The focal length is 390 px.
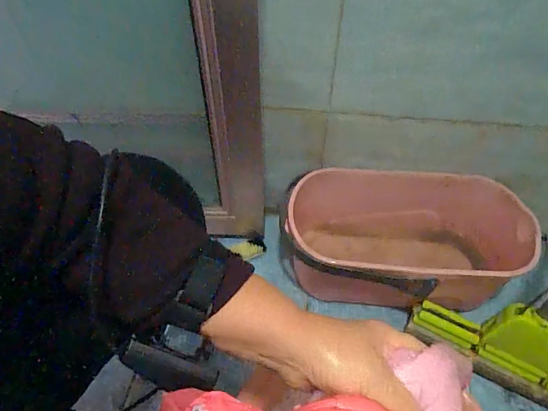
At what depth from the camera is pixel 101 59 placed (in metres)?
0.618

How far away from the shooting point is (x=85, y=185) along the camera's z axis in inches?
10.66

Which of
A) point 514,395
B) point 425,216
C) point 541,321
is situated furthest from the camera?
point 425,216

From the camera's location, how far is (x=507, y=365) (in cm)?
65.5

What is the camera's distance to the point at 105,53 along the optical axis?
608 mm

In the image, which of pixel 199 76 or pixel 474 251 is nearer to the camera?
pixel 199 76

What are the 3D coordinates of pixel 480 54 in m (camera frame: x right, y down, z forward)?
(0.333, -0.243, 0.624)

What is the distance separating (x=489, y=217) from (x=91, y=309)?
0.775 metres

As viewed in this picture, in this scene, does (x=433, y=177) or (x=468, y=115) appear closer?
(x=468, y=115)

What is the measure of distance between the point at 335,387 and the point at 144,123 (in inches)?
22.41

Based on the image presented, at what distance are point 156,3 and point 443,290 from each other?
66.7 cm

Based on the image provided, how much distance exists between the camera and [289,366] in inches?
11.43

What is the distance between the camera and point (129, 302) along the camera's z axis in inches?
10.85

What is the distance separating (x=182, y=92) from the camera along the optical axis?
2.078 ft

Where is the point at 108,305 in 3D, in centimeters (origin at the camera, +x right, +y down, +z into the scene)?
(-11.9, 7.2, 27.6)

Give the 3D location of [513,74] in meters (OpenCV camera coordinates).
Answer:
(0.391, -0.214, 0.633)

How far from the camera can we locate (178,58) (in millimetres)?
580

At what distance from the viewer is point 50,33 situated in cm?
60.0

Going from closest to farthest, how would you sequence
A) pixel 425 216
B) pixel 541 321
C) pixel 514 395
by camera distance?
pixel 541 321
pixel 514 395
pixel 425 216

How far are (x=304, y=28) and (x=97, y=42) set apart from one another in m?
0.325

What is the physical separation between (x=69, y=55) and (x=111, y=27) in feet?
0.347

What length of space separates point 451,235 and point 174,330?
28.69 inches

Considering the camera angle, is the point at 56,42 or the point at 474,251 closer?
the point at 56,42
